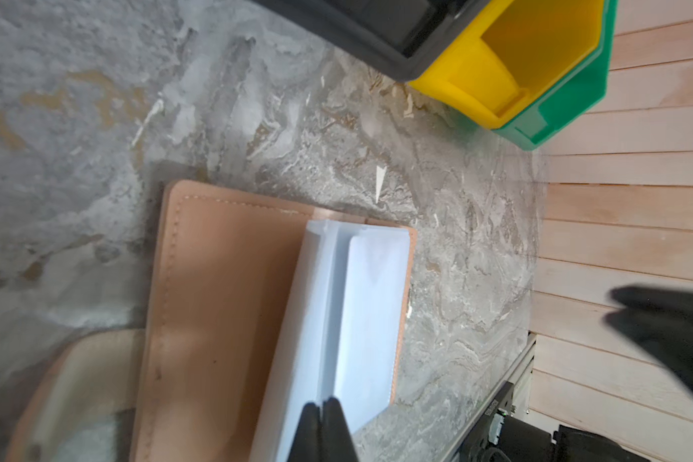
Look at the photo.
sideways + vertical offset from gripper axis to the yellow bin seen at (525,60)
12.6 centimetres to the right, 7.9 centimetres up.
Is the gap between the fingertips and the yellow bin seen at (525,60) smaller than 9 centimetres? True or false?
False.
